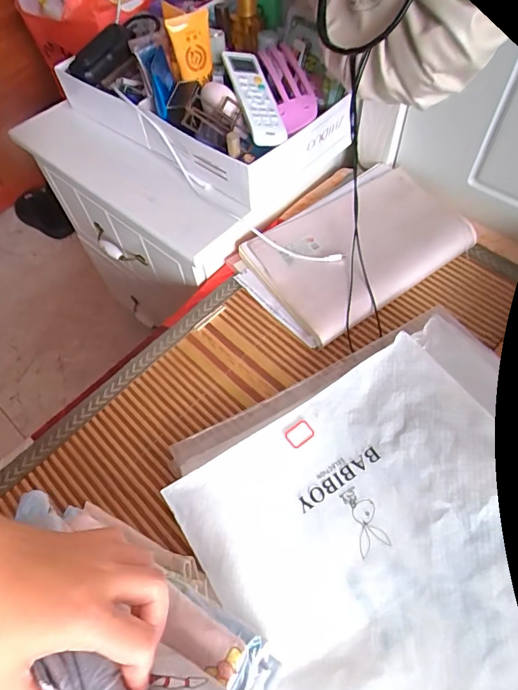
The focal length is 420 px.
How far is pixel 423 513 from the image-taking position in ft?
1.264

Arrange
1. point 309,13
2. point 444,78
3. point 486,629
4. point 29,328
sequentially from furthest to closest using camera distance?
point 29,328 > point 309,13 > point 444,78 > point 486,629

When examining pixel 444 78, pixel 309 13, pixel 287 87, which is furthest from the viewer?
pixel 287 87

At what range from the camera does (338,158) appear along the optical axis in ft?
2.056

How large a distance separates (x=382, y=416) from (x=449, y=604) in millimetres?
167

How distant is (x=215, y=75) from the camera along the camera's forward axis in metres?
0.539

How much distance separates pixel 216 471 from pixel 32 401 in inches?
28.38

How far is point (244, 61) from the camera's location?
52.3 centimetres

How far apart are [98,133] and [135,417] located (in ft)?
1.647

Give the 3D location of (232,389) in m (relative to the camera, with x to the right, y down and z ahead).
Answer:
(-0.031, 0.052, 0.488)

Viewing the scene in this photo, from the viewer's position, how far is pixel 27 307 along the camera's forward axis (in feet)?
3.599

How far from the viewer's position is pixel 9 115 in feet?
3.592

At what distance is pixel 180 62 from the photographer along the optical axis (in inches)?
20.76

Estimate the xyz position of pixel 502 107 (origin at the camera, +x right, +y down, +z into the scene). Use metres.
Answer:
(0.276, -0.270, 0.477)

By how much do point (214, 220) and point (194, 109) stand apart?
131mm

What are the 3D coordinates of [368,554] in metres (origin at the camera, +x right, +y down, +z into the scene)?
(0.099, 0.190, 0.381)

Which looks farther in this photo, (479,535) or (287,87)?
(287,87)

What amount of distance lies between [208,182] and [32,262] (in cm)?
81.4

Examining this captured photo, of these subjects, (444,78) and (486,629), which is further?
(444,78)

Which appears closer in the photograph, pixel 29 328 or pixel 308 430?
pixel 308 430

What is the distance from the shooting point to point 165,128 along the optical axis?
554 millimetres

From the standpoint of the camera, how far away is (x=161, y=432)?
46.1 cm

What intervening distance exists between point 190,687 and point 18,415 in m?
0.864
